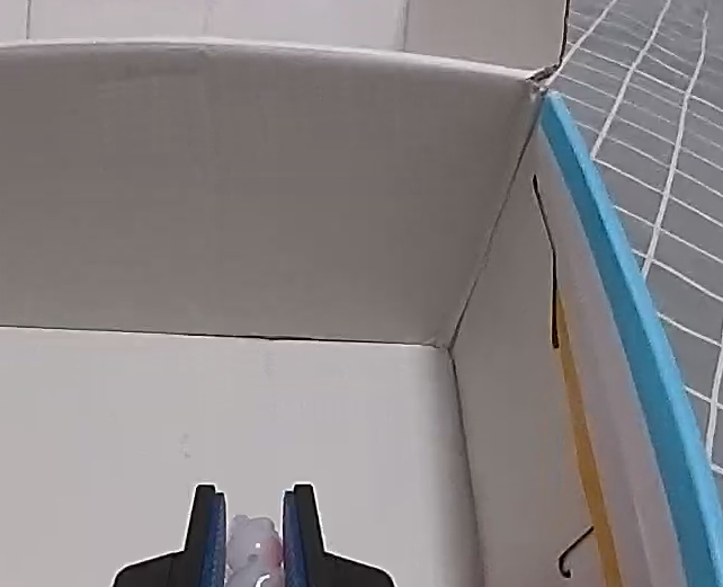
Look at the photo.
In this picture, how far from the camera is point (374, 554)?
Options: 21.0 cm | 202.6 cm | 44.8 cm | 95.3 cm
21.0 cm
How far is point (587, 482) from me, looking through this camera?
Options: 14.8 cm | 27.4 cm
14.8 cm
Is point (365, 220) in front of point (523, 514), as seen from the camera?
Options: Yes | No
No
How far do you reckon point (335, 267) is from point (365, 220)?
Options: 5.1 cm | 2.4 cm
2.4 cm
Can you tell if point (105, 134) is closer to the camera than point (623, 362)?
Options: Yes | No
No
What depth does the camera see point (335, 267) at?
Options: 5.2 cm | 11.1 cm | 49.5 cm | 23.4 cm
23.4 cm
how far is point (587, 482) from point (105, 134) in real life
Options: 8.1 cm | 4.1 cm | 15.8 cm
15.8 cm
